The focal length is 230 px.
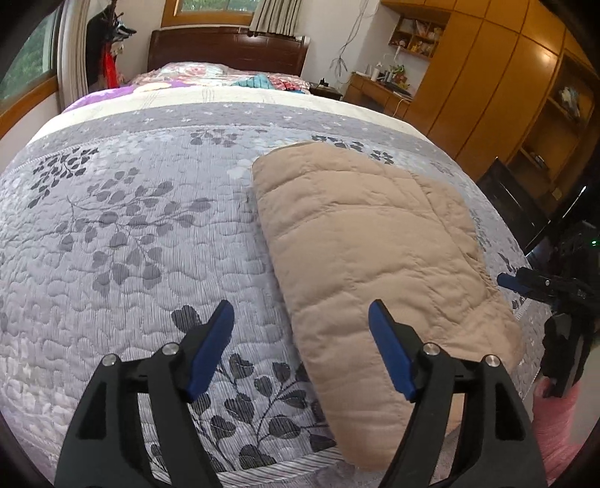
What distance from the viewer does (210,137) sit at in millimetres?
333

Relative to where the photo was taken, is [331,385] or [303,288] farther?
[303,288]

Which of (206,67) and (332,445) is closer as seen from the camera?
(332,445)

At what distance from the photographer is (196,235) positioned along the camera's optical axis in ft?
0.704

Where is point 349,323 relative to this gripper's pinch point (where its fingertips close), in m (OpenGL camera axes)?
(0.031, -0.014, -0.012)

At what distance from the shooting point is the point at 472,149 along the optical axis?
1267 millimetres

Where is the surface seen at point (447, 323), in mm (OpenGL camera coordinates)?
(107, -55, -139)

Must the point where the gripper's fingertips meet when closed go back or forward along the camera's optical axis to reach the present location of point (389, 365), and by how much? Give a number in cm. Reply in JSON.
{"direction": "back", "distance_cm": 4.9}

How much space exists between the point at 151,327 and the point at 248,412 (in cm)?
10.1

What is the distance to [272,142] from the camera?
1.182ft

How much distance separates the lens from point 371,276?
0.504 feet

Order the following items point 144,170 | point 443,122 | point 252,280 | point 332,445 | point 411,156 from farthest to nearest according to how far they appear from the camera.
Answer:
1. point 443,122
2. point 411,156
3. point 144,170
4. point 252,280
5. point 332,445

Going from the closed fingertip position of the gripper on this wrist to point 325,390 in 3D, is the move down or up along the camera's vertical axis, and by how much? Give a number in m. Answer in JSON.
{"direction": "down", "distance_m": 0.062}

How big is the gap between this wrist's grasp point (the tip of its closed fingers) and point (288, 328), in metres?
0.064

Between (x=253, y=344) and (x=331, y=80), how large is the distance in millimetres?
3140

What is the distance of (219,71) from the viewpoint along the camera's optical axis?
5.288 feet

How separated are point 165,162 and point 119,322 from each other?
228mm

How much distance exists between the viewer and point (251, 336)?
17.2cm

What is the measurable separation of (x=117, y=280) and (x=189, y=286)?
0.241 feet

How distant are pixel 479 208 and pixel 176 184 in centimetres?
69.8

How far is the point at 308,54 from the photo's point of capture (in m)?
2.030

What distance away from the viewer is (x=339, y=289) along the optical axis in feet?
0.511

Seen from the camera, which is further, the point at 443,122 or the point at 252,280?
the point at 443,122

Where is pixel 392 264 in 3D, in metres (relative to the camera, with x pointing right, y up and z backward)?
(0.066, -0.012, -0.160)

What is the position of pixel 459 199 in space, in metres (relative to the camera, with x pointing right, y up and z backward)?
(0.212, 0.066, -0.253)

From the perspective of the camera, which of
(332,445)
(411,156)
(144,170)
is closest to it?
(332,445)

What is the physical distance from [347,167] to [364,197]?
0.041 meters
